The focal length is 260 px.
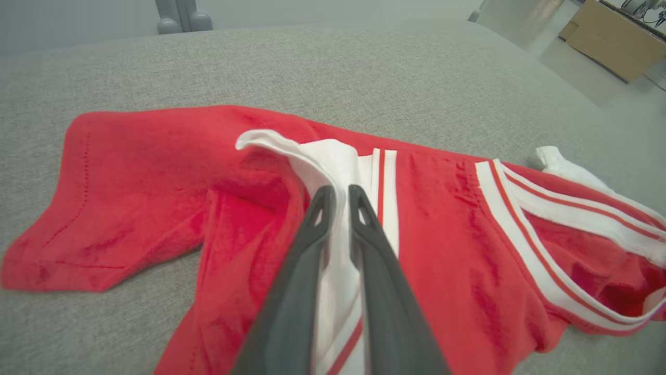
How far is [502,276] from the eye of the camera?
13.0cm

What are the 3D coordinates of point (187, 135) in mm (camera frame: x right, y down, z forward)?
(-75, -22, 131)

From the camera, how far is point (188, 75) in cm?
20.4

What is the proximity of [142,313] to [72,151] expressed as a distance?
0.093m

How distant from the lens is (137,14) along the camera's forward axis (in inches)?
17.34

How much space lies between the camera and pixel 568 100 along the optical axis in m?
0.347

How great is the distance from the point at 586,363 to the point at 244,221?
0.753 ft

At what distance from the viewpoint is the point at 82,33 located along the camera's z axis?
0.414 m

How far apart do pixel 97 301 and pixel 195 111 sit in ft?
0.338

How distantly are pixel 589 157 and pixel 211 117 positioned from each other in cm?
37.8

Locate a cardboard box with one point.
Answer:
(614,41)

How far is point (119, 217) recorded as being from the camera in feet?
0.401

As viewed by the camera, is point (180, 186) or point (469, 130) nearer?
point (180, 186)

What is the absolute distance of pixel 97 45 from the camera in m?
0.221

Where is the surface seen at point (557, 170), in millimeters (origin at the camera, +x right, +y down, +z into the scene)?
(177, -6, 193)

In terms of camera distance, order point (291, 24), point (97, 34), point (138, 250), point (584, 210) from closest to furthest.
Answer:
point (138, 250) → point (584, 210) → point (97, 34) → point (291, 24)

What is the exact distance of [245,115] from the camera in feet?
0.496

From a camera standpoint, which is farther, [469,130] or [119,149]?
[469,130]
